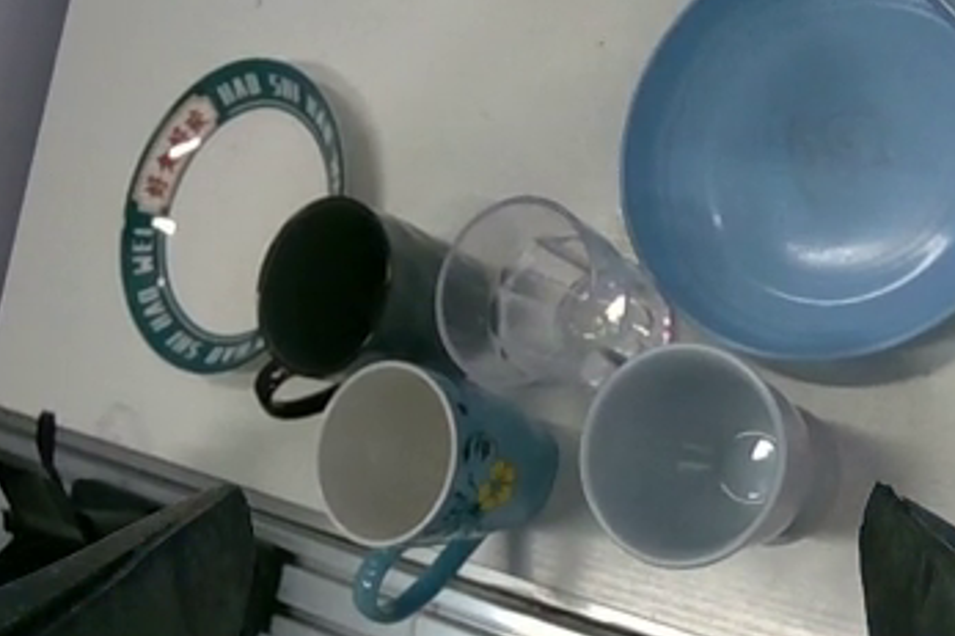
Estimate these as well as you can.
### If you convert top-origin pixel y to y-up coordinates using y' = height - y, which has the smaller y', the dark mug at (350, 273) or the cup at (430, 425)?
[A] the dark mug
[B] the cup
B

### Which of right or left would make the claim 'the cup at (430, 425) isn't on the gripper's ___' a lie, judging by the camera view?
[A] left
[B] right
A

